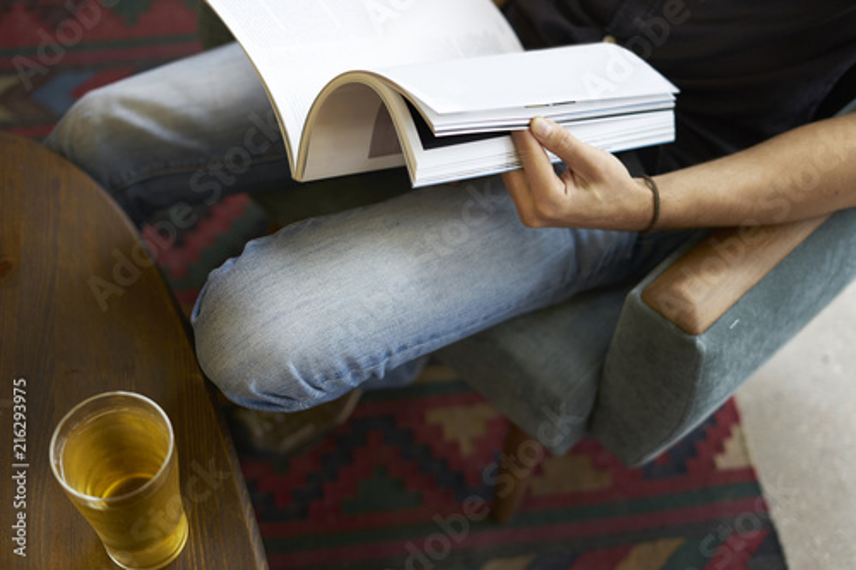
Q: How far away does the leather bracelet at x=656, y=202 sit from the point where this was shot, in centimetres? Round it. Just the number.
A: 96
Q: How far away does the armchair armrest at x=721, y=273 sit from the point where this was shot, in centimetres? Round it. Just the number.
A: 95
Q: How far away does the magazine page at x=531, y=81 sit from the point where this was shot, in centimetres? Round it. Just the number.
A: 93
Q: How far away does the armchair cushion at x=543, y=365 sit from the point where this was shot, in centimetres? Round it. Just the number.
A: 104
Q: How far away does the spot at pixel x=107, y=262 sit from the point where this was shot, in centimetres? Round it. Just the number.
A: 96
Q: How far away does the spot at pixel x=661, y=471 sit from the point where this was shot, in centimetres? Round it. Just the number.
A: 131
